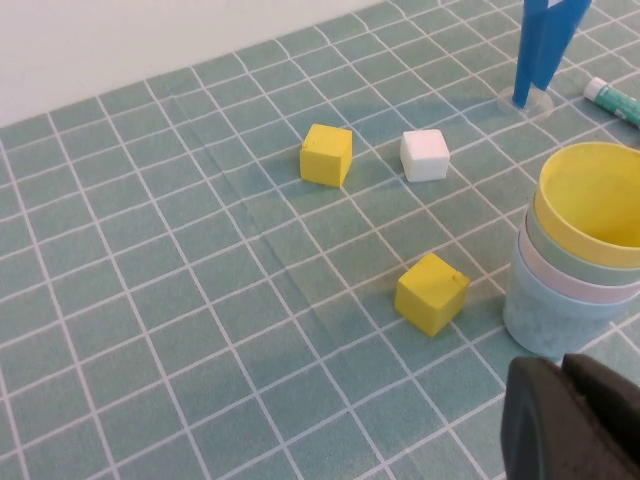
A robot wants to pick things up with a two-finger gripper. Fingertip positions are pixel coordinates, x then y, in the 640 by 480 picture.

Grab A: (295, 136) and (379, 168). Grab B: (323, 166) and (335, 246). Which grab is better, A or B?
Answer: A

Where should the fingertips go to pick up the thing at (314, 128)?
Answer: [[295, 157], [360, 172]]

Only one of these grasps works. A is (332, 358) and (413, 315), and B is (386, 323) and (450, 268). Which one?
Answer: B

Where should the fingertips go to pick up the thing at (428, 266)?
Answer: [[396, 342], [457, 264]]

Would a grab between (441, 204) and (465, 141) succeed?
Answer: No

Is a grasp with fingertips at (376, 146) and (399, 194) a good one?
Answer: No

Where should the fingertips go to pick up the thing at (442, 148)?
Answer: [[390, 167], [453, 159]]

